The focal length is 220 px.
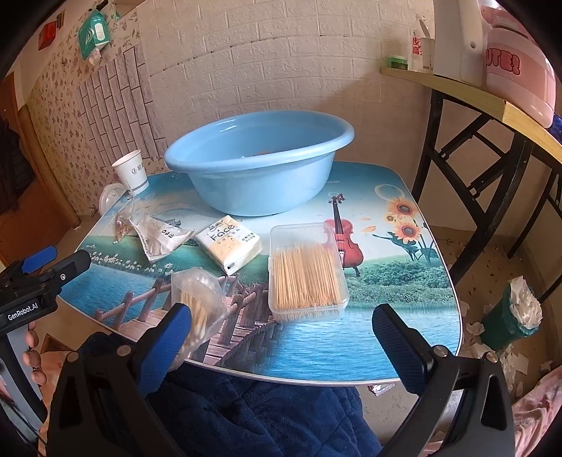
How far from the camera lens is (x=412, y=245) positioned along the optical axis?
0.697ft

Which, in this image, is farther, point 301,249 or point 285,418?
point 301,249

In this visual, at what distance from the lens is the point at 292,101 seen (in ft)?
2.033

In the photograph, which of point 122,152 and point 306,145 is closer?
point 306,145

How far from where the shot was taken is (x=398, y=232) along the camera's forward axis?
229 mm

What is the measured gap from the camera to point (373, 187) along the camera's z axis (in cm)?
30.2

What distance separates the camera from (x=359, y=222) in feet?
0.810

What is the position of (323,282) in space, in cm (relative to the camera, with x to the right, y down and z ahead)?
(3.6, 3.6, 18.2)

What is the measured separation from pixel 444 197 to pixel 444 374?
3.242 feet

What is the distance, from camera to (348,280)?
0.191 meters

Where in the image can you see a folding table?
(474, 102)

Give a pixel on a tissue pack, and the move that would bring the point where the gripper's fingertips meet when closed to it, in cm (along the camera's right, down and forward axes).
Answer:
(230, 243), offset (-5.1, -3.5, 7.8)

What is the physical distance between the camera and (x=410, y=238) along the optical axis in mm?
220

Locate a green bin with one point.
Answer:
(510, 319)

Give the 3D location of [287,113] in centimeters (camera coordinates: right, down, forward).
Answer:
(1.1, -22.7, 33.5)

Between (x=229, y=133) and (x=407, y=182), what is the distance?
0.717 metres

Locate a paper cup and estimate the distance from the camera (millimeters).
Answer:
[132,172], 343 millimeters

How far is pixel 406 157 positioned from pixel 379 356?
772 millimetres

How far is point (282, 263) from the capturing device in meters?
0.199

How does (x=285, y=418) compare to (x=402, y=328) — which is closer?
(x=402, y=328)

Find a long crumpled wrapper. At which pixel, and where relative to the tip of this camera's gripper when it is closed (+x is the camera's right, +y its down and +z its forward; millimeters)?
[158, 237], offset (-131, -40, 72)

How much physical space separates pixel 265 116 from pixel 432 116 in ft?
1.686

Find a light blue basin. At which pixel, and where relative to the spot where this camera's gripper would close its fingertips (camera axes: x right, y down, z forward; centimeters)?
[260, 158], offset (-1.9, -10.6, 4.2)
